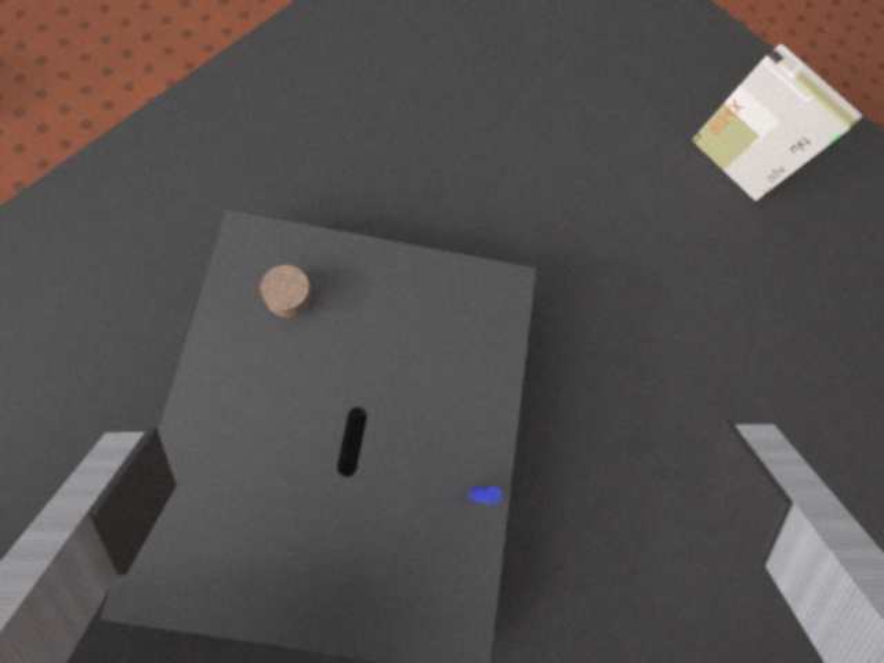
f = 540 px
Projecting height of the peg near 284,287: 0.9 centimeters
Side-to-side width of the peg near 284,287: 1.6 centimeters
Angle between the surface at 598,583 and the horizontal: 0 deg
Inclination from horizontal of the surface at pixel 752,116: 90 deg
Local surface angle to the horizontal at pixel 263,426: 0 deg
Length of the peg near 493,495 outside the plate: 2.8 centimeters
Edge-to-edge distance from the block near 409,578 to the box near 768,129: 11.6 centimeters
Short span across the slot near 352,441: 0.7 centimeters
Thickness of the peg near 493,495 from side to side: 0.5 centimeters
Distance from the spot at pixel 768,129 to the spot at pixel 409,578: 22.2 centimeters
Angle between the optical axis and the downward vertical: 17 deg
